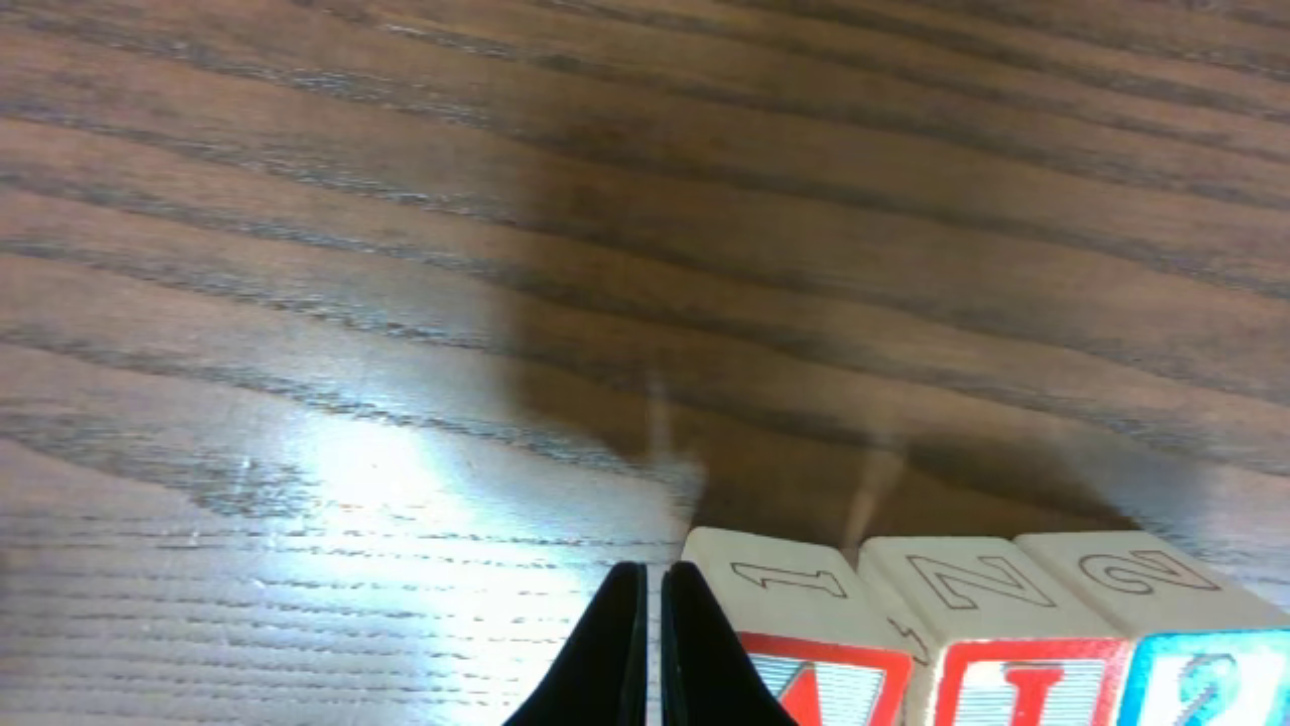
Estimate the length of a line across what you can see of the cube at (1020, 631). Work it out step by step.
Real size: about 3.2 cm
Edge pixels: (893, 631), (1113, 631)
Size in the image = 1113 - 893 = 220 px
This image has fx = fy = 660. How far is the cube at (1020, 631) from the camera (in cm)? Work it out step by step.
Depth = focal length * real size / size in the image = 660 * 3.2 / 220 = 9.6 cm
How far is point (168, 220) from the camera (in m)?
0.097
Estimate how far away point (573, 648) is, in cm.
6.7
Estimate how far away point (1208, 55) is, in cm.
10.6
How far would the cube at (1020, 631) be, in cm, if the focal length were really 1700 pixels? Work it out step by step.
Depth = focal length * real size / size in the image = 1700 * 3.2 / 220 = 24.7 cm
